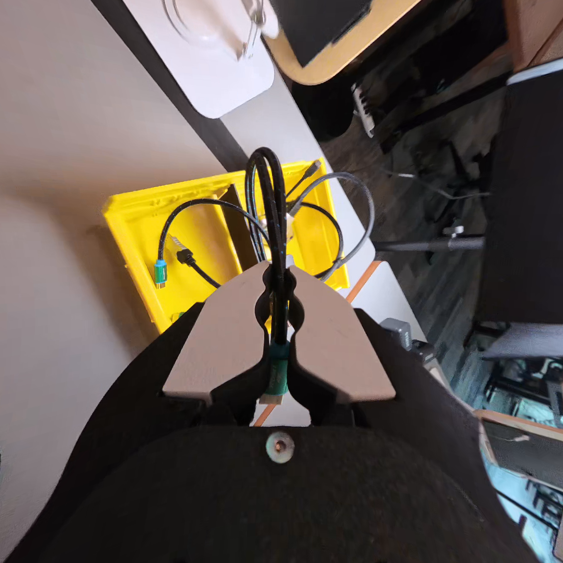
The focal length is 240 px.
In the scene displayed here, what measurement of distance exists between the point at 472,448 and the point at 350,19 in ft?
1.04

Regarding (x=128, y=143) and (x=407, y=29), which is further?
(x=407, y=29)

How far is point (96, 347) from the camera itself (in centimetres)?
31.4

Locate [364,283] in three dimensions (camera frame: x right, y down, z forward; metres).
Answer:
(0.198, 0.005, 0.564)

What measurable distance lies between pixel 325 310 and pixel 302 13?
0.955 ft

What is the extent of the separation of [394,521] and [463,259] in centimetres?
297.5

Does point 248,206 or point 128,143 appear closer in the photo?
point 248,206

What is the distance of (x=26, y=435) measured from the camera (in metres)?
0.28

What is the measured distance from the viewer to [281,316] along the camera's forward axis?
122 mm

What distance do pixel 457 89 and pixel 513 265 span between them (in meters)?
2.69

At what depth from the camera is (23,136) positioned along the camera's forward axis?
26.2 cm

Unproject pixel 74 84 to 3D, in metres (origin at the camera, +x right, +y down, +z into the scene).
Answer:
(-0.244, -0.233, 0.279)

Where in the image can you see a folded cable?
(274,207)

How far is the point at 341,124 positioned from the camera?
1317 mm

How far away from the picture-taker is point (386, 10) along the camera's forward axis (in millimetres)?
203

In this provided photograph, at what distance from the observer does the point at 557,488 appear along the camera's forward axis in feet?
2.08

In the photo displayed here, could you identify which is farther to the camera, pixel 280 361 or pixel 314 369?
pixel 280 361

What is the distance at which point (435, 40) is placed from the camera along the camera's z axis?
143.2 centimetres
